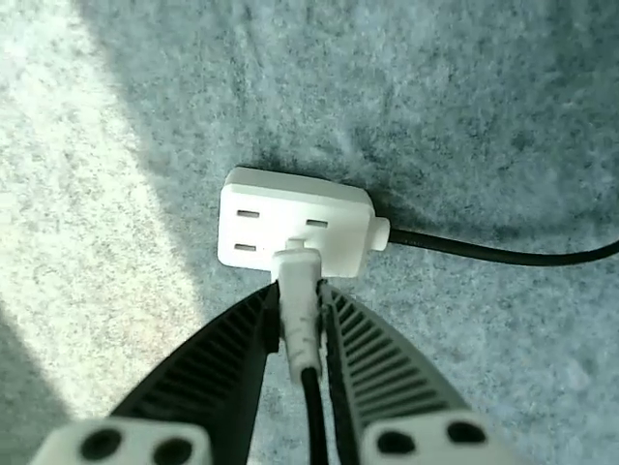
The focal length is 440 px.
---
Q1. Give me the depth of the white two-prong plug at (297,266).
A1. 0.130 m

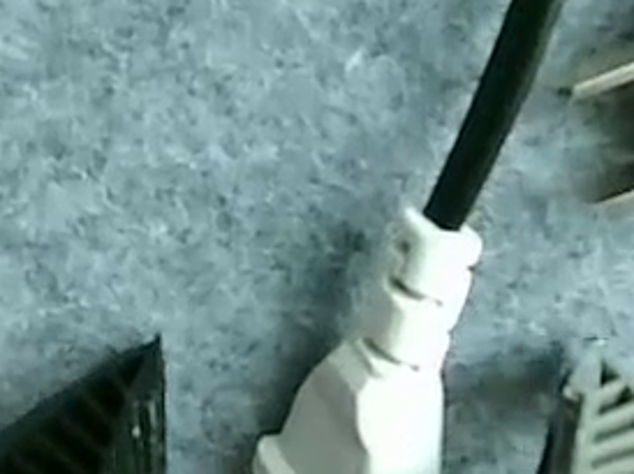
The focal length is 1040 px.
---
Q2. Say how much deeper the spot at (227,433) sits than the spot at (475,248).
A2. 0.022 m

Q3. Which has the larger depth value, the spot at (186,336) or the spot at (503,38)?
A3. the spot at (186,336)

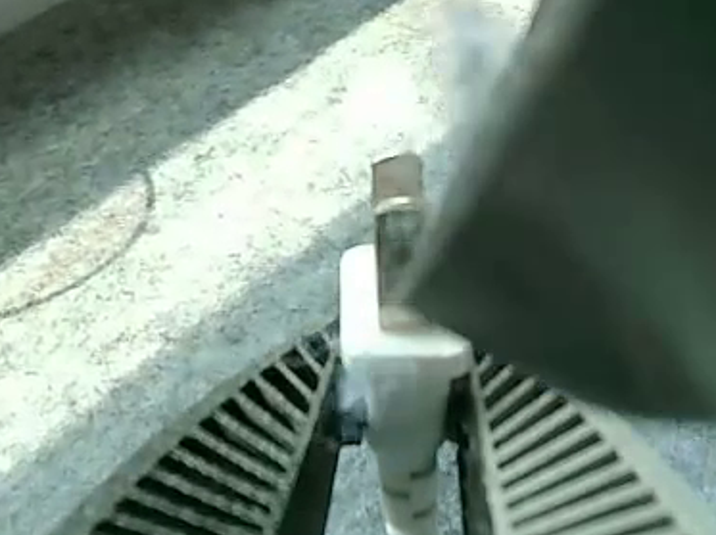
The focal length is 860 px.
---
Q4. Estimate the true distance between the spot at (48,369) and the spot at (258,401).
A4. 0.186 m

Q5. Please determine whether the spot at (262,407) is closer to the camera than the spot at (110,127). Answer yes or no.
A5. yes

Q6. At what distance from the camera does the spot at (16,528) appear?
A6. 0.238 m

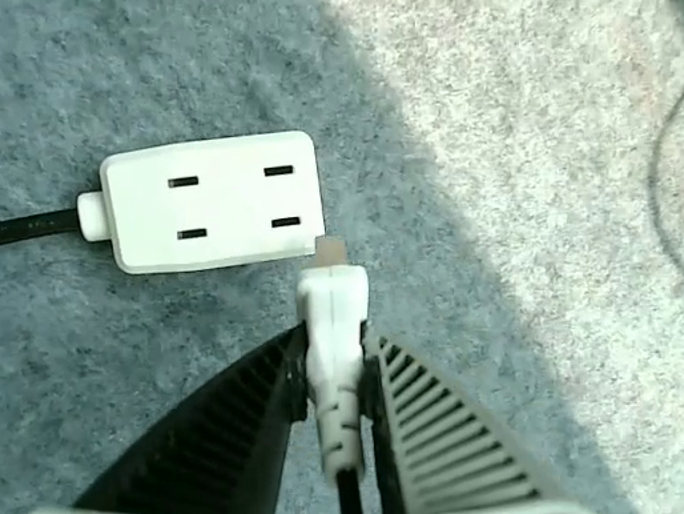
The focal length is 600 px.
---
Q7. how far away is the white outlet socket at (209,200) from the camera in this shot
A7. 0.141 m

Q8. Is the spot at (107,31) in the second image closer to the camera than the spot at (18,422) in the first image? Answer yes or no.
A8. yes

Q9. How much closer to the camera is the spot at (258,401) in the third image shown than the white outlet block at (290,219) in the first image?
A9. 0.028 m

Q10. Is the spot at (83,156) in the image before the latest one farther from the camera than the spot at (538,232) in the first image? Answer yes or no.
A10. yes

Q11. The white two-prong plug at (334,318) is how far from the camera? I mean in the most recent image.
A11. 0.123 m

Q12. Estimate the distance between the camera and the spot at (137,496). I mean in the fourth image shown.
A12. 0.082 m

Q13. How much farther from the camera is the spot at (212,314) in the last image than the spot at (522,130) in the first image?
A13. 0.033 m

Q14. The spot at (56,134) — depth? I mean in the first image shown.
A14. 0.147 m

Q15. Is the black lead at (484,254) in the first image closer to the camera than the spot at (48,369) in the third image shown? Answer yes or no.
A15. yes

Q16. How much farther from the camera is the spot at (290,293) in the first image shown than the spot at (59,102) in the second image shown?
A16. 0.021 m

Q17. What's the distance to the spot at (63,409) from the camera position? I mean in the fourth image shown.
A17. 0.176 m

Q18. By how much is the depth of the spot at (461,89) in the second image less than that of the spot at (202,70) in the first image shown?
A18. 0.031 m

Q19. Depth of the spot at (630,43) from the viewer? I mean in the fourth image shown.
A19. 0.172 m

